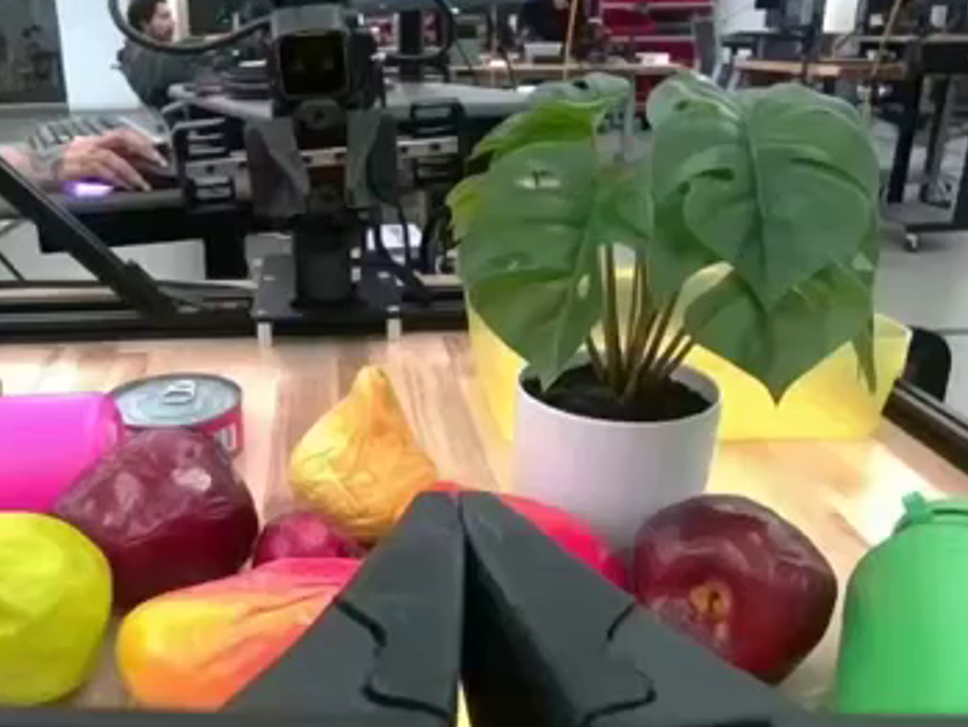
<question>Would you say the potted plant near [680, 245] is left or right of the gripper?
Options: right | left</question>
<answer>right</answer>
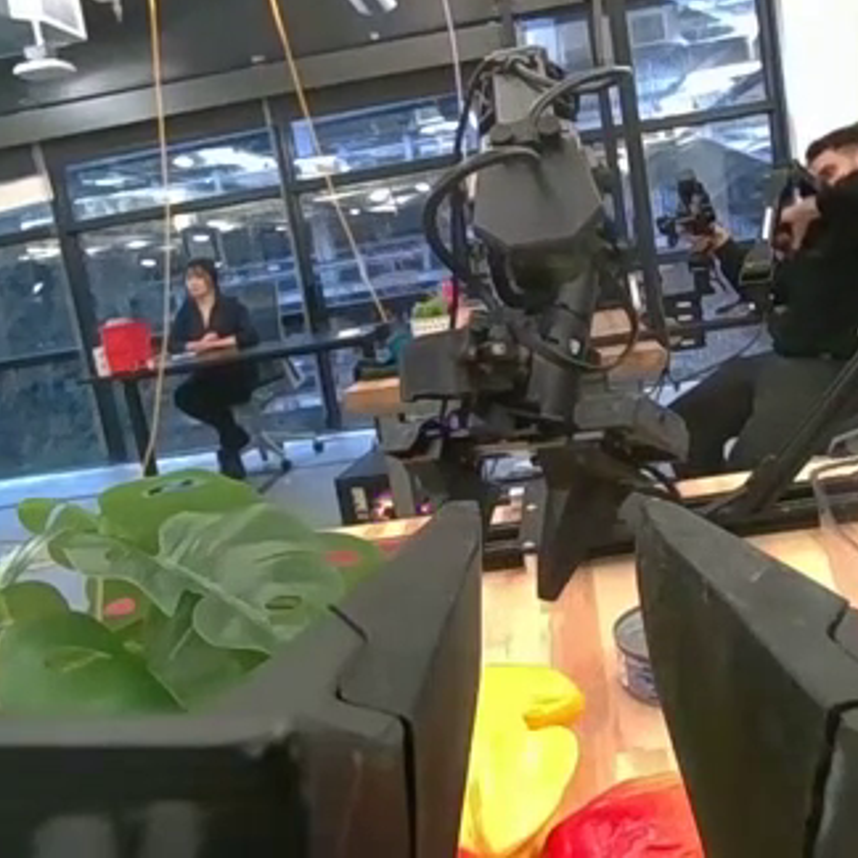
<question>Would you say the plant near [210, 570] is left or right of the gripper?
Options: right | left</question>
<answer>left</answer>
